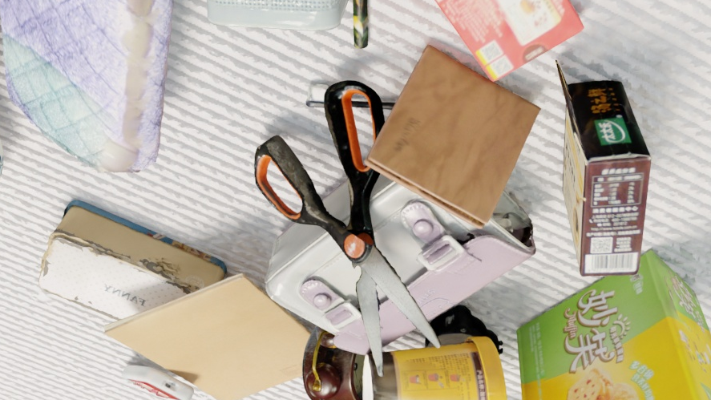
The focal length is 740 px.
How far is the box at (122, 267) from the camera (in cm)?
72.4
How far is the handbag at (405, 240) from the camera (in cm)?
64.1
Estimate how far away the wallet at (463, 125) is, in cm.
54.5
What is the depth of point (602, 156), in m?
0.52
